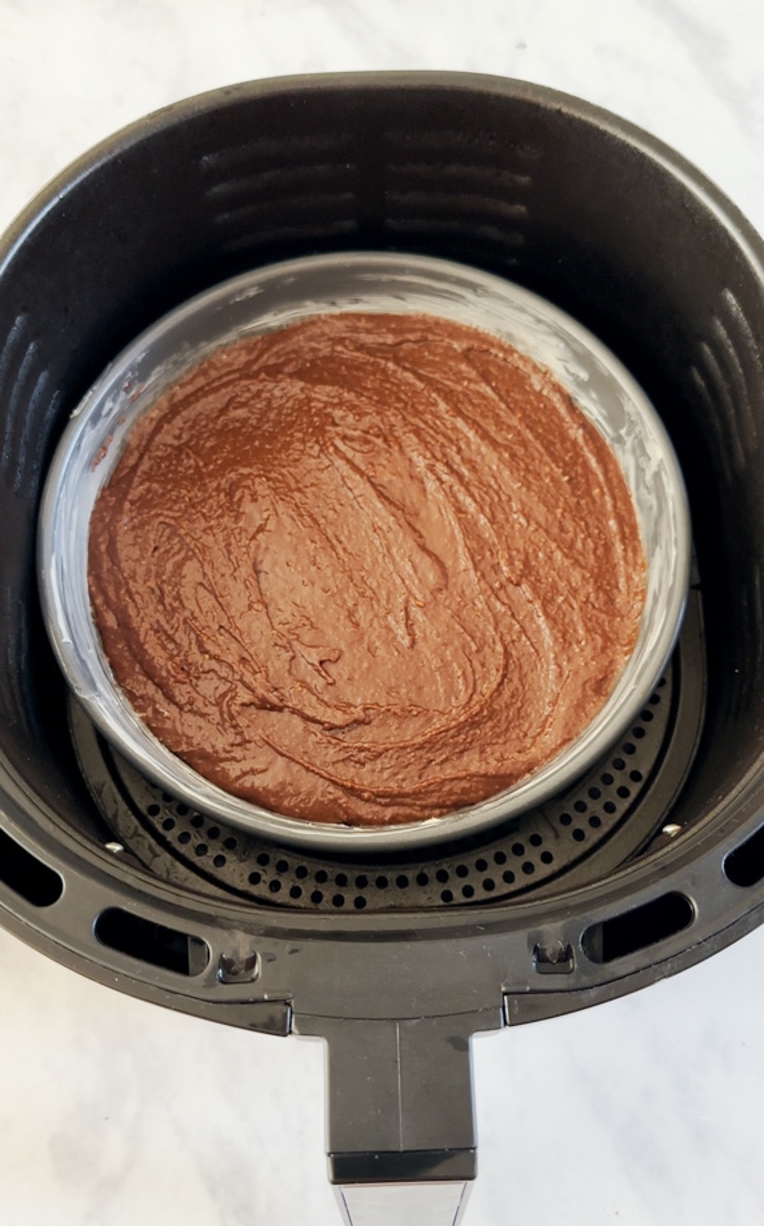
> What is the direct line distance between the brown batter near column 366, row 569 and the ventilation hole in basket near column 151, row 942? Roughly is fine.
133 millimeters.
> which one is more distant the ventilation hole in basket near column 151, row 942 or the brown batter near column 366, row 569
The brown batter.
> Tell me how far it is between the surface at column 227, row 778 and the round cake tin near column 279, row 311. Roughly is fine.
153 millimeters.
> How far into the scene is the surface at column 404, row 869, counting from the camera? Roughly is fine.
379 millimeters.
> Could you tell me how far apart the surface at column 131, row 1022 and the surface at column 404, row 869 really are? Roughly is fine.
117 millimeters.
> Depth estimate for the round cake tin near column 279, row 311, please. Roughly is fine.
428 millimeters.
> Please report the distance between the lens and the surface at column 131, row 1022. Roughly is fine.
429 millimeters.
